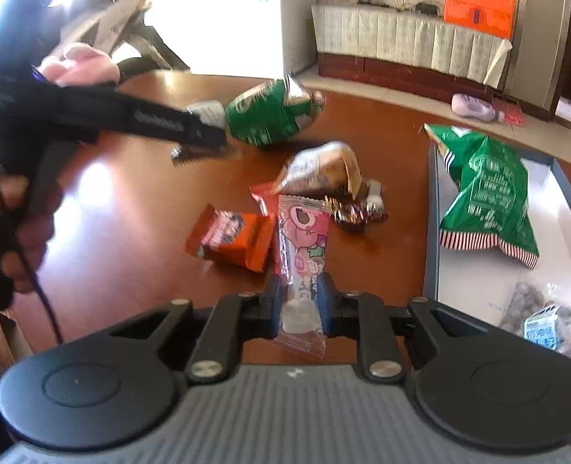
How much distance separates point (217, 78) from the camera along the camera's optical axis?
59.5 centimetres

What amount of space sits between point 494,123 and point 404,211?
1671 mm

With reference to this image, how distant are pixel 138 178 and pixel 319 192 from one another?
0.740 feet

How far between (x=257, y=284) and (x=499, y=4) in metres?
1.810

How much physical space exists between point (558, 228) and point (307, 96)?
31.2 cm

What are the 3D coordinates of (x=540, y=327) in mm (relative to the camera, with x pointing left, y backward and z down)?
(-168, -143, 68)

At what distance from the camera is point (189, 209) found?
29.9 centimetres

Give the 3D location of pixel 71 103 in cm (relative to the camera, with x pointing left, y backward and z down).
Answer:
(10.3, -10.9, -5.8)

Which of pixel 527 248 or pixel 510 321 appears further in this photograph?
pixel 527 248

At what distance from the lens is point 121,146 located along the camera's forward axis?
415mm

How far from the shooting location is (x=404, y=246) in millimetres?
245

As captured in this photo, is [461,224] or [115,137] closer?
[461,224]

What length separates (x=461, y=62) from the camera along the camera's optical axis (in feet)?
4.363

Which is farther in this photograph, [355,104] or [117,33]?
[117,33]

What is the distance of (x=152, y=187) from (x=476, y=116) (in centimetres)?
171.3

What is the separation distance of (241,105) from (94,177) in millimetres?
233

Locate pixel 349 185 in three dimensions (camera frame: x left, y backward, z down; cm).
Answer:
(-5.7, -26.5, -4.1)

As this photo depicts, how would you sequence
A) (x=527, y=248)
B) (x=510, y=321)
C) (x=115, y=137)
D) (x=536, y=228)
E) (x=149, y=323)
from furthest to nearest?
(x=115, y=137)
(x=536, y=228)
(x=527, y=248)
(x=510, y=321)
(x=149, y=323)

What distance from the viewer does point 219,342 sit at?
0.070 meters

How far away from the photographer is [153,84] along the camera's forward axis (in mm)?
621

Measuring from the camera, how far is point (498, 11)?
986 millimetres

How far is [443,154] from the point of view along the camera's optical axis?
0.237 m

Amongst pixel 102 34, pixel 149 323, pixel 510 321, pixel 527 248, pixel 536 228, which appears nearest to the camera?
pixel 149 323
